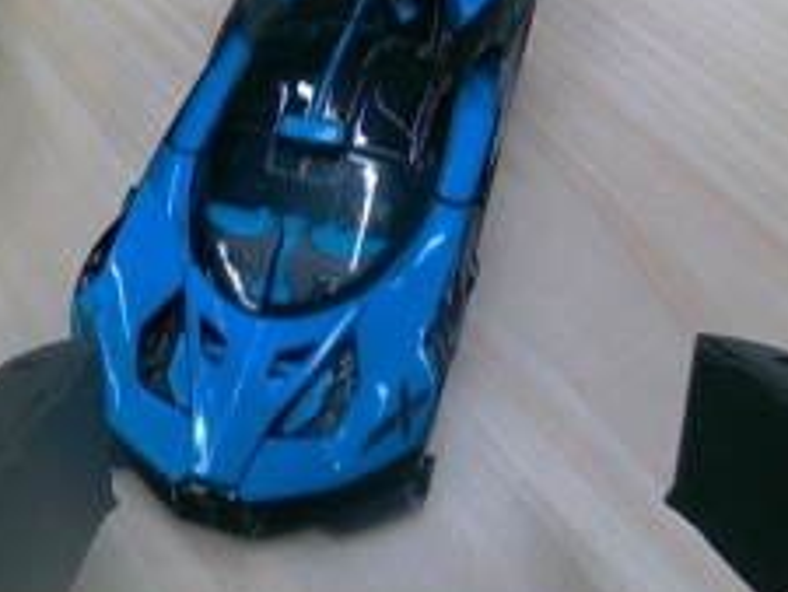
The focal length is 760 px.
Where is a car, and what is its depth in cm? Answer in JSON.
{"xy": [278, 278], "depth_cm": 13.1}
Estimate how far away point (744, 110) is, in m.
0.178
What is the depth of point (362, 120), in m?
0.139
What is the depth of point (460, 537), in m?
0.133
